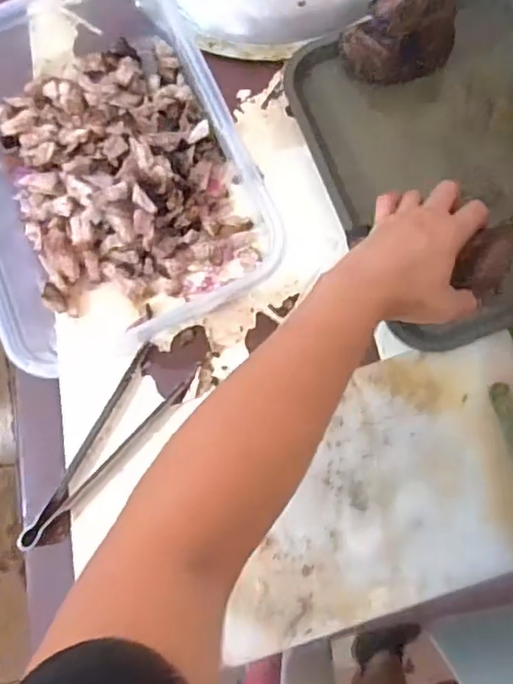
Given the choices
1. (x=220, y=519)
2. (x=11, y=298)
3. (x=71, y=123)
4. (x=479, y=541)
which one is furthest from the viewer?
(x=71, y=123)

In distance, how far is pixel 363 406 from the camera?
536 mm

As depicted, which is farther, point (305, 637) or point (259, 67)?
point (259, 67)

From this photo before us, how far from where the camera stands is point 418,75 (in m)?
0.562

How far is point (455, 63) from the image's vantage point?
0.565 m

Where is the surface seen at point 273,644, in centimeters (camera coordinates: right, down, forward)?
(1.6, 24.4, 51.1)

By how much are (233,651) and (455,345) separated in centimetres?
31.2

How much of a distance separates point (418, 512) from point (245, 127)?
0.407m

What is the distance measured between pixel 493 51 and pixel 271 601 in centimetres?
55.2

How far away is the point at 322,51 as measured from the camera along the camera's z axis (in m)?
0.581

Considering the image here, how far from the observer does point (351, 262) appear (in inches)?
15.73

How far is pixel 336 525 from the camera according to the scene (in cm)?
52.3

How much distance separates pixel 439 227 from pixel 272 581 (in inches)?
12.73

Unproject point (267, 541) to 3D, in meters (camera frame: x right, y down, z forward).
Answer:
(0.011, 0.169, 0.531)

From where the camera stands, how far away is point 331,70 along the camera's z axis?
580mm

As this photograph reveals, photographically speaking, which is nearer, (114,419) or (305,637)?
(305,637)

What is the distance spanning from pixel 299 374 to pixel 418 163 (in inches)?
12.04

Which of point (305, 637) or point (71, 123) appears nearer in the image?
point (305, 637)

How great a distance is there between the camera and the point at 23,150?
61.3 cm

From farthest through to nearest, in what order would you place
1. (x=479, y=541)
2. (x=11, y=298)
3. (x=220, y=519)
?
(x=11, y=298), (x=479, y=541), (x=220, y=519)

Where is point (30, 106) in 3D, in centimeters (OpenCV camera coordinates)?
(-23.4, -24.7, 63.8)

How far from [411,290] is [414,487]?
0.194m

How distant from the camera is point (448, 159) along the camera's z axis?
553mm
